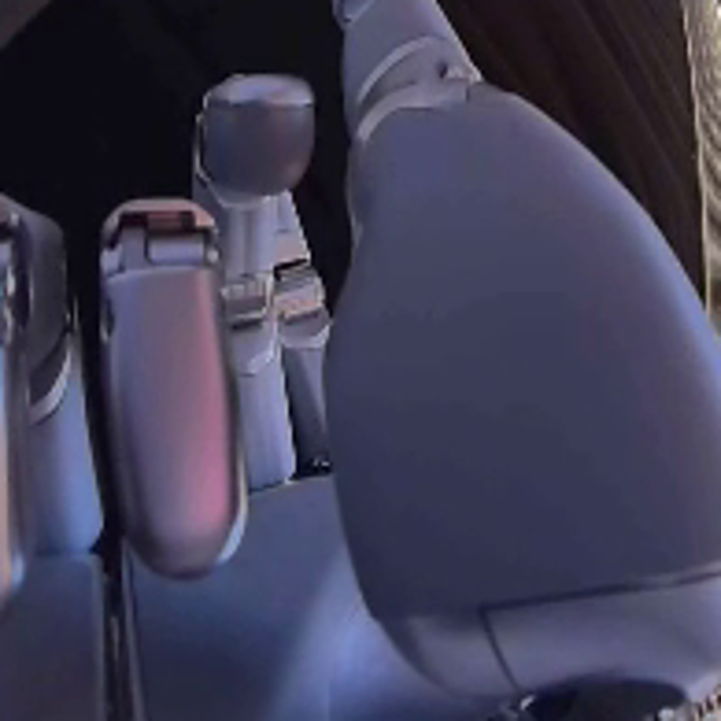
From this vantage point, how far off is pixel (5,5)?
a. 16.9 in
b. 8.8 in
b

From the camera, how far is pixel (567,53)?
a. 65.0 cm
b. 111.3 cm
b

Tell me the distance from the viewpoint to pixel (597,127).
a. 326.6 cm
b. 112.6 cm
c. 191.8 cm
b

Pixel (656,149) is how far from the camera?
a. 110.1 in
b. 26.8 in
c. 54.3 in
c

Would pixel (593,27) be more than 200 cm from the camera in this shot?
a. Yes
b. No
b

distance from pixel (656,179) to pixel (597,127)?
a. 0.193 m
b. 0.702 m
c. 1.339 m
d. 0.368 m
d

